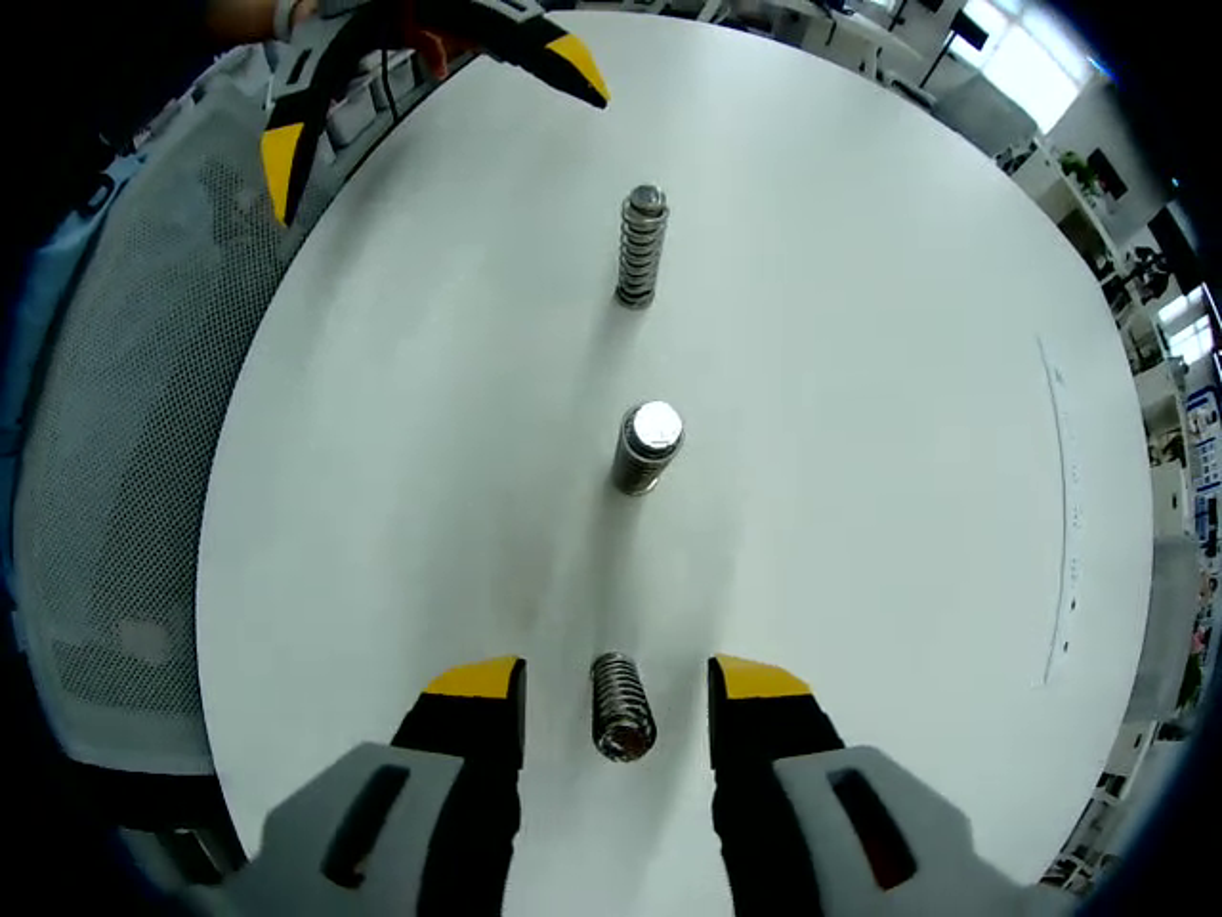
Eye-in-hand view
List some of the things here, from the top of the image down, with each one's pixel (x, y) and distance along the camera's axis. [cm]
- silver metal cylinder: [644, 213], 11.1 cm
- silver metal cylinder: [650, 436], 9.4 cm
- metal spring: [623, 725], 8.0 cm

